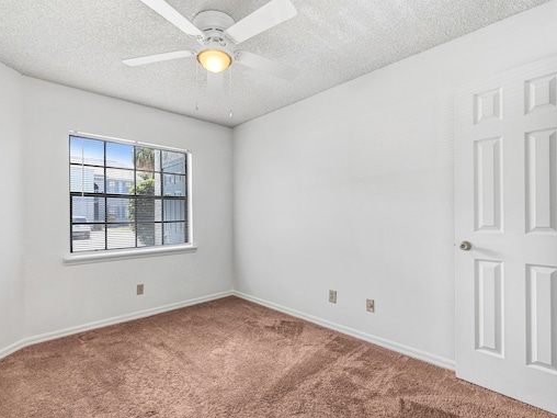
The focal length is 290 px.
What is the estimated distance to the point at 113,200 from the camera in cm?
327

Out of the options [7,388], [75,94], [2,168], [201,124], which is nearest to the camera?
[7,388]

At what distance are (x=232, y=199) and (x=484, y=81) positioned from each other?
3.13 meters

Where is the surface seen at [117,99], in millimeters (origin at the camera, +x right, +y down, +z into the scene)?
(-1805, -1221, 3163)

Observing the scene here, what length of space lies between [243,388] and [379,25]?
2.67m

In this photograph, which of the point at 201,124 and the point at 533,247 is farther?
the point at 201,124

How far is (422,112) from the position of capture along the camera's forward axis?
2.46 metres

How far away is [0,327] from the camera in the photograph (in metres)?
2.29

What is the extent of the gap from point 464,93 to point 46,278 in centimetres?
391

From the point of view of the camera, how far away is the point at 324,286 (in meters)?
3.10

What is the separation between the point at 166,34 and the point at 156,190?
2051 millimetres

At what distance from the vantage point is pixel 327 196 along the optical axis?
3.12m

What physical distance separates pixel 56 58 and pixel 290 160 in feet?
7.86

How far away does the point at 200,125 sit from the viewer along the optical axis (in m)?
3.94

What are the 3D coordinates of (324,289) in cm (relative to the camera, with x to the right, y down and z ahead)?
(47, 85, 310)

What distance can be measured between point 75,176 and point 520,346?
4041 millimetres

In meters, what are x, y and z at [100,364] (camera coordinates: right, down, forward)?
(-1.44, 1.26, 2.22)

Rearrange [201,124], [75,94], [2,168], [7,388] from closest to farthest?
[7,388], [2,168], [75,94], [201,124]

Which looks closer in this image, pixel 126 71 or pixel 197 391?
pixel 197 391

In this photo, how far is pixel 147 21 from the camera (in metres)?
1.91

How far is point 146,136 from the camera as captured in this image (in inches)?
134

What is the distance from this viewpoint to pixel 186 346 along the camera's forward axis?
8.48 ft

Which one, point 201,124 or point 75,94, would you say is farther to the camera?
point 201,124
